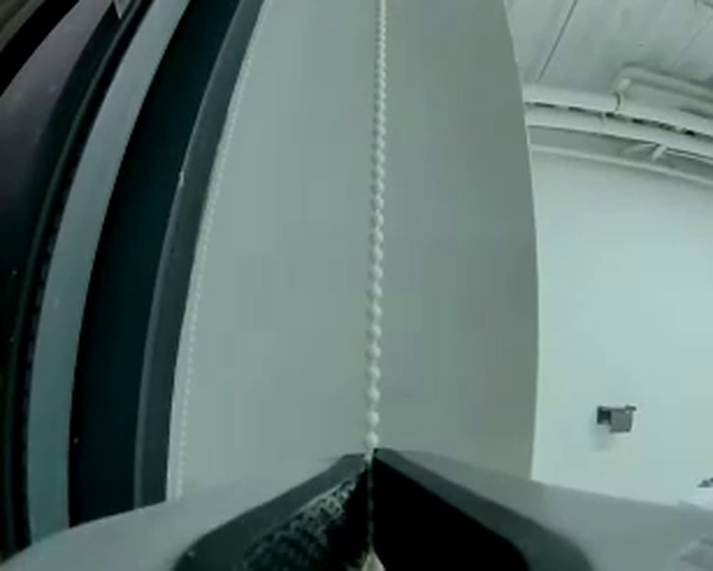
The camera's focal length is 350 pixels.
Q: From where this photo was taken, how far away is pixel [412, 89]? I need it in centimetres. Answer in a sentence.
A: The distance from the camera to pixel [412, 89] comes out to 23.8cm.
Q: i need the depth for pixel [221, 75]
I need it in centimetres. Answer in a sentence.
A: From where the picture was taken, pixel [221, 75] is about 23.0cm away.
Q: How far away does pixel [298, 177] sit from the point where this was shot? I need it in centimetres. Answer in a sentence.
A: Seen from the camera, pixel [298, 177] lies at a depth of 23.1cm.
Q: Quick sanity check: pixel [82, 24] more than 20cm out from the camera?
A: yes
Q: Pixel [621, 256] — depth? I need it in centimetres. Tell me briefly.
A: Along the camera's viewing axis, pixel [621, 256] is 167.3cm out.
Q: What's the distance from my viewpoint to pixel [484, 495]? I need it in centimetres. Tell me briefly.
A: The range from the camera to pixel [484, 495] is 7.3cm.
Q: Distance from pixel [298, 177] to pixel [82, 24]? I need it in centimetres. Tell me briefly.
A: distance from pixel [82, 24] to pixel [298, 177] is roughly 33.7cm
Q: What is the distance between pixel [621, 256] and pixel [570, 288], measured point to point? I need it in centimetres. Tell me briefly.
A: Straight-line distance, pixel [621, 256] to pixel [570, 288]: 39.1cm.
